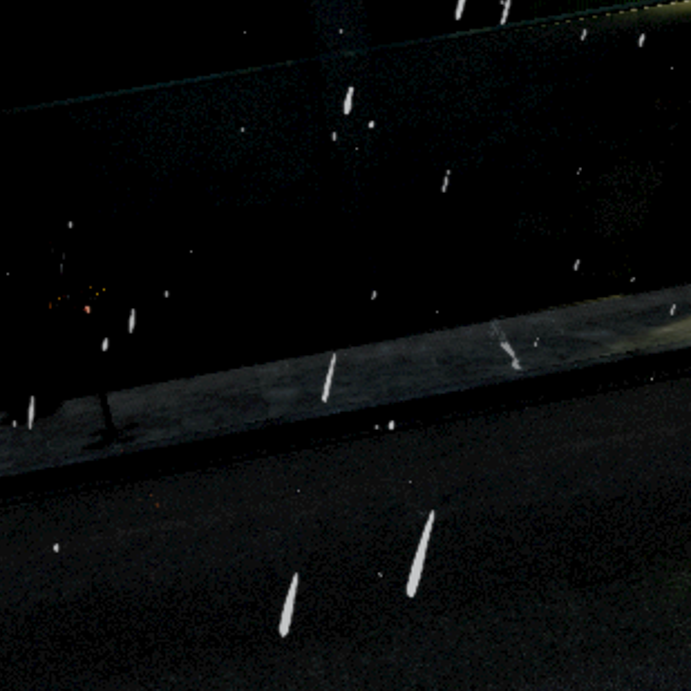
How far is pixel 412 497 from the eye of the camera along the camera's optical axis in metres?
7.19

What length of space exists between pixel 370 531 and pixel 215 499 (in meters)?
2.08

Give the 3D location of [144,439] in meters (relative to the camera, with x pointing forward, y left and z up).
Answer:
(9.56, 2.81, -1.33)

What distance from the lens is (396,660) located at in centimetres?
461

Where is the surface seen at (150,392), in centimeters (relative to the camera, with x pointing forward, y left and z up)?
(1236, 349, -88)

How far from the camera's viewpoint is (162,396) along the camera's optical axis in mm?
11902

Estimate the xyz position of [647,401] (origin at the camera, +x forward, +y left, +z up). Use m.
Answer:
(9.15, -3.61, -0.76)

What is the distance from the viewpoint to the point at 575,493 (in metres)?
6.85

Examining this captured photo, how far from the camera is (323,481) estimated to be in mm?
7901

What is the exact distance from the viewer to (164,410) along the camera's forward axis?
36.0 feet

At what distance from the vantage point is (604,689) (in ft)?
13.7

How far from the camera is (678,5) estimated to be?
1411cm

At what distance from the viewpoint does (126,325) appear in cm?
1306

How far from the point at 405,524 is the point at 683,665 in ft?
8.95
